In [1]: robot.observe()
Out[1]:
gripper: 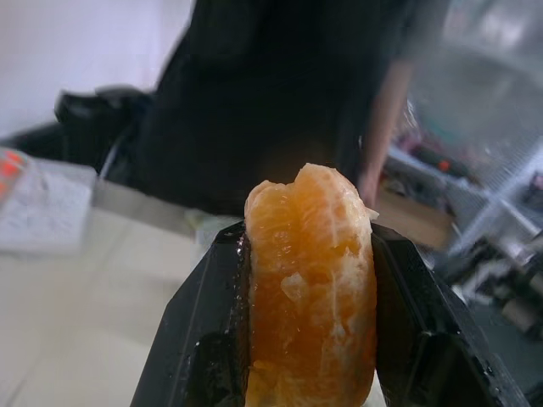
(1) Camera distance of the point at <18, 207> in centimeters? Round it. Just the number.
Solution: 42
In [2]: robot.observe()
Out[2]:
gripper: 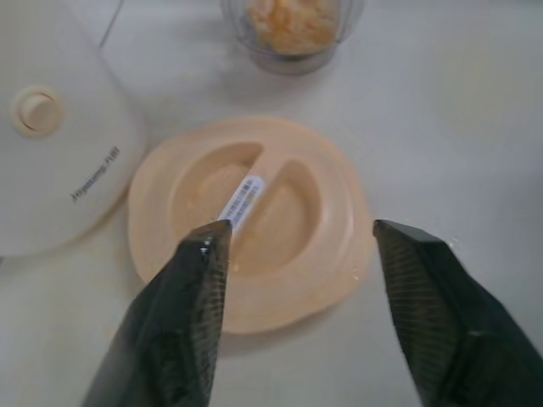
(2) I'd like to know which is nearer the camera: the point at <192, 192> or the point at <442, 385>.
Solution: point at <442, 385>
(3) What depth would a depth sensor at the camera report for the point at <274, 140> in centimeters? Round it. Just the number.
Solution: 21
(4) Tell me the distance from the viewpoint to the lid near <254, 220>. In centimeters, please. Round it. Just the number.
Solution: 18
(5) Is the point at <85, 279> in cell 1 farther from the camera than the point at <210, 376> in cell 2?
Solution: yep
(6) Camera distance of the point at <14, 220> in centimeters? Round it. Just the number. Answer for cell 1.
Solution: 40
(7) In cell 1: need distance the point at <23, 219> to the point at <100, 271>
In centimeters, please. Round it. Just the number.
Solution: 11
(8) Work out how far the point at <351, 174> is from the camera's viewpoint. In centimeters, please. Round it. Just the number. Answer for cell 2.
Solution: 19
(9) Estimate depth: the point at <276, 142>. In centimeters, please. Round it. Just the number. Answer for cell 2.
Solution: 21
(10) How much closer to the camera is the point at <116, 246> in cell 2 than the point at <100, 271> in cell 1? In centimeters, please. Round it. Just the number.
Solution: 21
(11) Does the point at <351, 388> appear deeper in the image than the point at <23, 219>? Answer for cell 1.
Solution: nope
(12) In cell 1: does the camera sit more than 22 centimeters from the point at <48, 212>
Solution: yep
